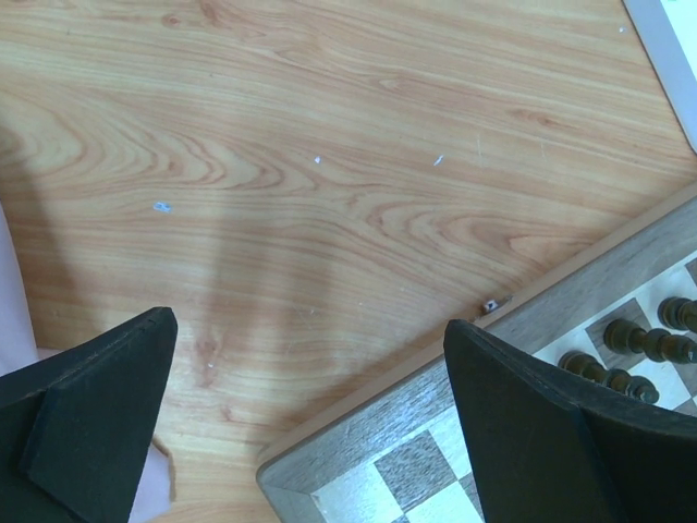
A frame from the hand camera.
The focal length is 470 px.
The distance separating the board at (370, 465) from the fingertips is 11 centimetres.
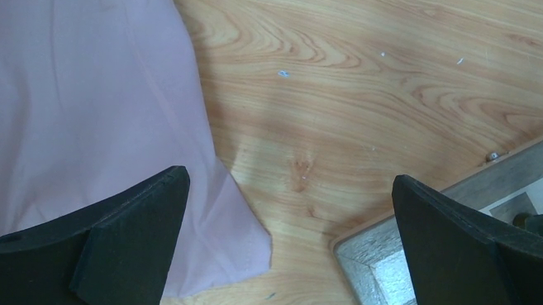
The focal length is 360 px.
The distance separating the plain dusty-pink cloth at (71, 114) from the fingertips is 15 centimetres.
